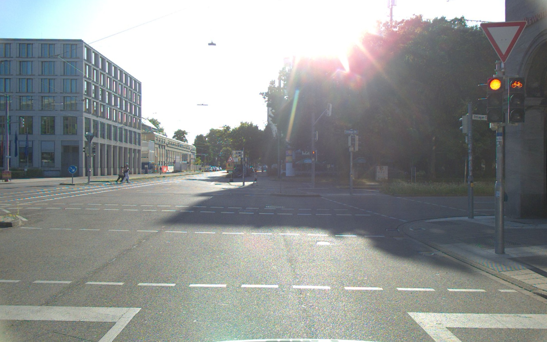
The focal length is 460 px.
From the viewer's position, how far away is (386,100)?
42.6 m

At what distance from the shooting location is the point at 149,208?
669 inches

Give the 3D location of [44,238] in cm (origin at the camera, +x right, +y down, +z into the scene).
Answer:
(-493, 143, 974)

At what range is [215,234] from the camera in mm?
10989

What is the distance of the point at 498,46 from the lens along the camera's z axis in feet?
28.4

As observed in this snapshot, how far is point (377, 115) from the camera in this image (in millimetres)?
42168

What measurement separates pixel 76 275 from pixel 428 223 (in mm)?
10041

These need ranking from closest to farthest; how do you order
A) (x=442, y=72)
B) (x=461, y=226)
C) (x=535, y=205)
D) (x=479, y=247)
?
(x=479, y=247) < (x=461, y=226) < (x=535, y=205) < (x=442, y=72)

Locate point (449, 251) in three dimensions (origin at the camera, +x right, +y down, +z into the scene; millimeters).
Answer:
(3446, 1587, 9243)

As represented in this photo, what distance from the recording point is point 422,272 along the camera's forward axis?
7.33 meters

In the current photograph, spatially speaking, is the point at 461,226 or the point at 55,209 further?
the point at 55,209

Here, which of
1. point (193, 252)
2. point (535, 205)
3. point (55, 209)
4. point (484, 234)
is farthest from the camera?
point (55, 209)

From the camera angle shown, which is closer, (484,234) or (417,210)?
(484,234)

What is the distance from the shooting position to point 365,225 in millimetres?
13416

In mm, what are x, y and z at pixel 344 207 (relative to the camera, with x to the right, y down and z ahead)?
(2742, 1532, 18926)

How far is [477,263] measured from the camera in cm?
799

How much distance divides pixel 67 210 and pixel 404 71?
114ft

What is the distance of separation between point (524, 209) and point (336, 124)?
31053 mm

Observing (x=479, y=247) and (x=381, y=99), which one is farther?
(x=381, y=99)

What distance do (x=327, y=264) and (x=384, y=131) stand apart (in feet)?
129

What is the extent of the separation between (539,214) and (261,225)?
8.29m

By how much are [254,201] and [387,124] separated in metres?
24.5

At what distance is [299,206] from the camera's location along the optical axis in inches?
751
